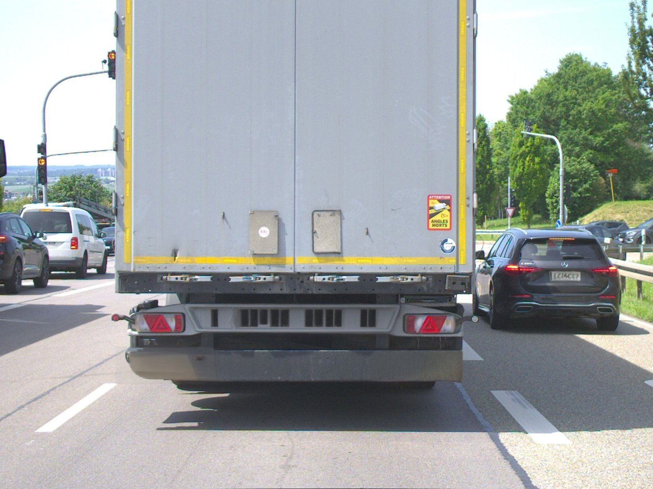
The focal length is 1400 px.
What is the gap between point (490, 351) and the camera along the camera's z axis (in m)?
16.8

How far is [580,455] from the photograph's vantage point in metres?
9.27

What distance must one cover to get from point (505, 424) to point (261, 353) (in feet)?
6.30

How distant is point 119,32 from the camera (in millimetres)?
9590

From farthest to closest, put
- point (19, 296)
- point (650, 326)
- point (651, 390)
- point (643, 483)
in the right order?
point (19, 296)
point (650, 326)
point (651, 390)
point (643, 483)

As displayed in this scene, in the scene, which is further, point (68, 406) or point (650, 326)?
point (650, 326)

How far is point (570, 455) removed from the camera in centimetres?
934

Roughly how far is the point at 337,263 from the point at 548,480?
2.21 metres

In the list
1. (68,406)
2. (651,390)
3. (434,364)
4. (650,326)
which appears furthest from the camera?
(650,326)

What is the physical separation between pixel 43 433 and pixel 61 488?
2.02 metres

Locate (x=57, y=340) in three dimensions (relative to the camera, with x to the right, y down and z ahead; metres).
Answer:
(-3.36, 1.19, 17.47)

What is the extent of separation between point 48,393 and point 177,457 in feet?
10.8

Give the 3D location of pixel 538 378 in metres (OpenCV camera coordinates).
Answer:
(2.11, 1.33, 13.89)

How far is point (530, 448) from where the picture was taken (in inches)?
371

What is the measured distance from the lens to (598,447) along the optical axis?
377 inches

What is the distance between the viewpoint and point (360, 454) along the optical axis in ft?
30.3

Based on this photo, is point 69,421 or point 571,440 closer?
point 571,440

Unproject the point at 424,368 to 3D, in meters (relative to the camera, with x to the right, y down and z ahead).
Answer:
(0.68, 0.86, 9.76)

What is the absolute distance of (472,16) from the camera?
31.5 ft

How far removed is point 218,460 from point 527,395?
4.36 meters

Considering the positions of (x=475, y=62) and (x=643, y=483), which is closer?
(x=643, y=483)

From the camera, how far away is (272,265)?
965 cm

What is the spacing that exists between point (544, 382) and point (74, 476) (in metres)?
6.34
